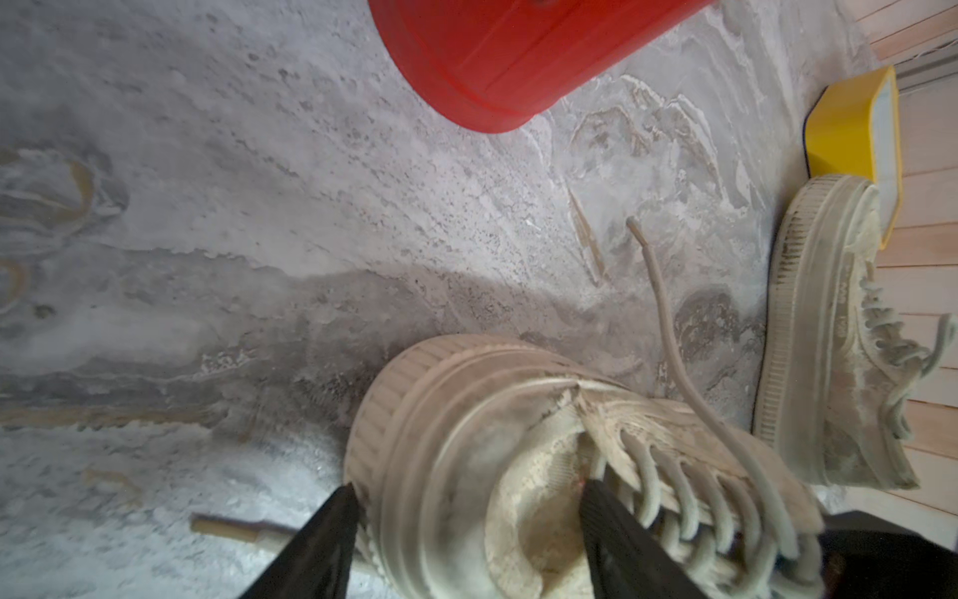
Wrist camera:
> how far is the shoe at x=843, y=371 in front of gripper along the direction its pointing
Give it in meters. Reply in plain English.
The gripper's remaining advance to be level with the shoe at x=843, y=371 is 0.141 m.
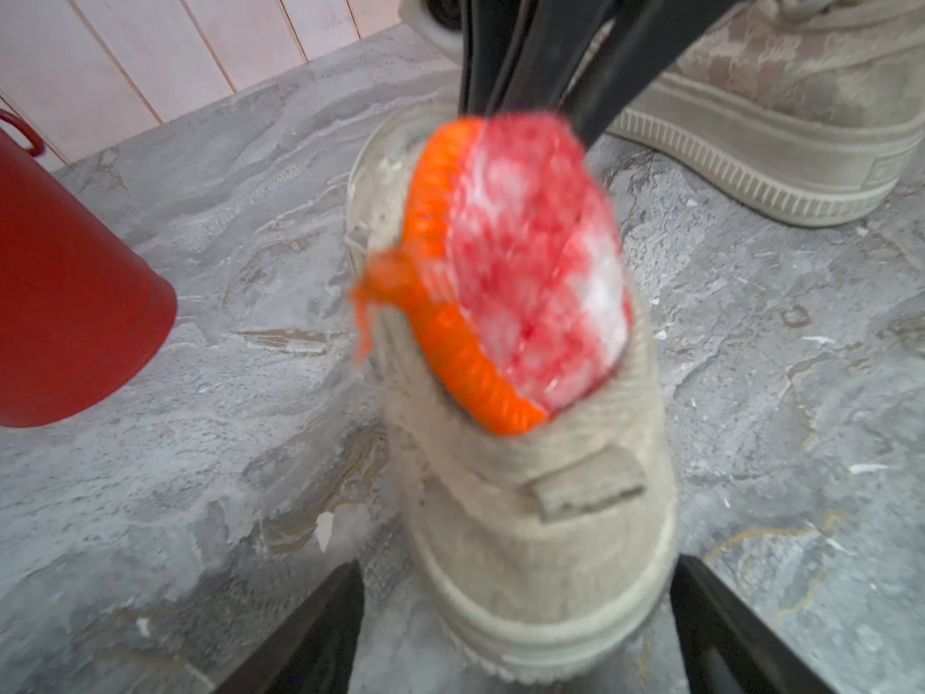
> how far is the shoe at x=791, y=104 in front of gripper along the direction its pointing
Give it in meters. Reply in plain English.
The gripper's remaining advance to be level with the shoe at x=791, y=104 is 0.144 m.
